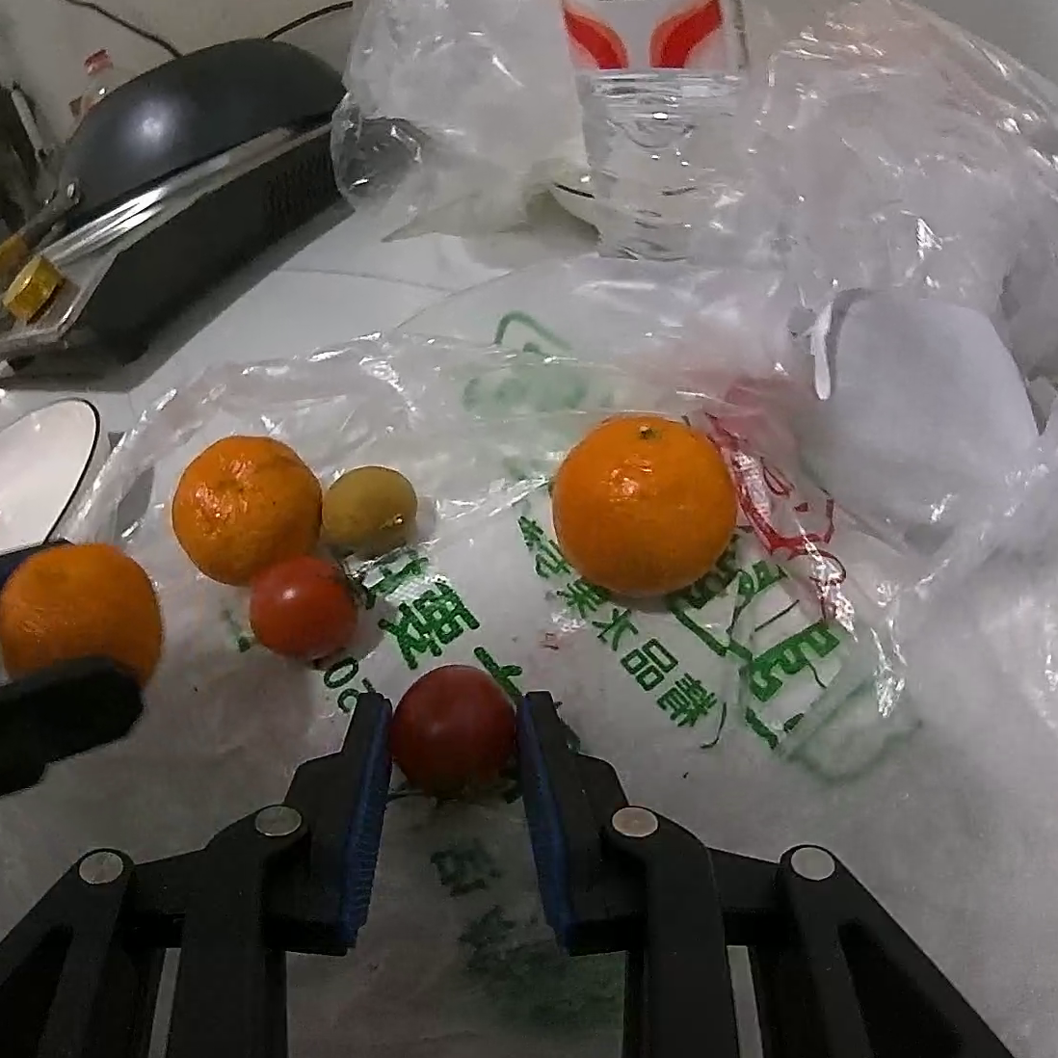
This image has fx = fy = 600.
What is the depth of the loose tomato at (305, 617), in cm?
15.4
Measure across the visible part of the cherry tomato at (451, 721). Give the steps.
Actual size ≈ 2.8 cm
Edge pixels: (450, 665), (454, 799)
Size in pixels = √((454 − 450)² + (799 − 665)²) = 134 px
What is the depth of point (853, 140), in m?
0.09
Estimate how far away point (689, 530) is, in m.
0.12
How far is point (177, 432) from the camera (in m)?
0.16
